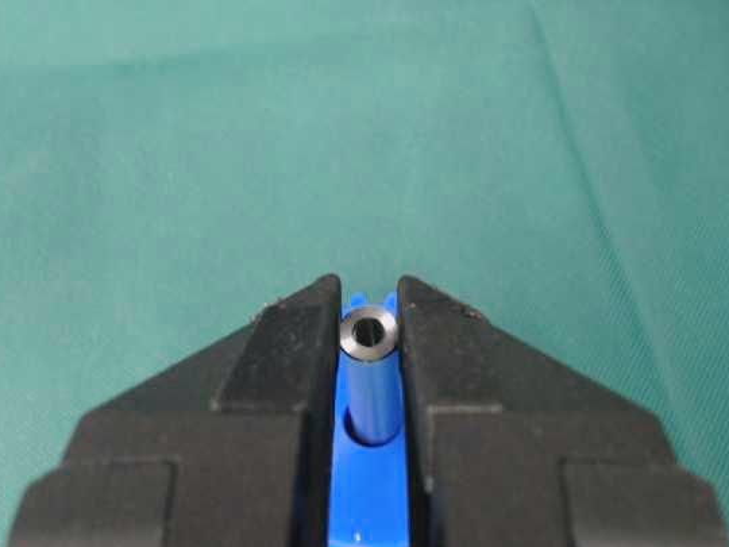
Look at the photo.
Ranking point [373, 300] and point [85, 46] by depth, the farther comes out as point [85, 46].
A straight line from point [481, 543] to point [424, 230] would be 0.20 meters long.
Relative to the camera, point [378, 70] sits at a depth of 0.30 meters.
The distance from the camera to point [481, 543] is 0.08 meters.
Point [544, 362] has a depth from the camera of 0.11 meters.
